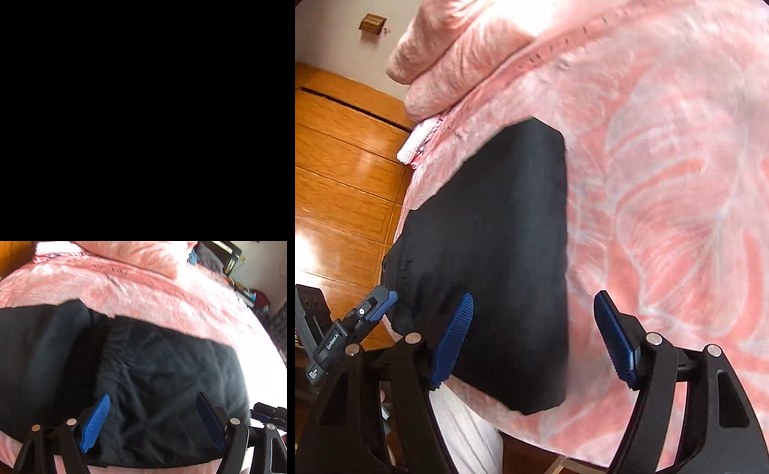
d(the cluttered bedside stand at 254,294, the pink leaf-patterned bedspread at 130,290) (inches): 82.7
camera depth of the pink leaf-patterned bedspread at 130,290 (inches): 15.0
depth reading for the cluttered bedside stand at 254,294 (inches): 55.0
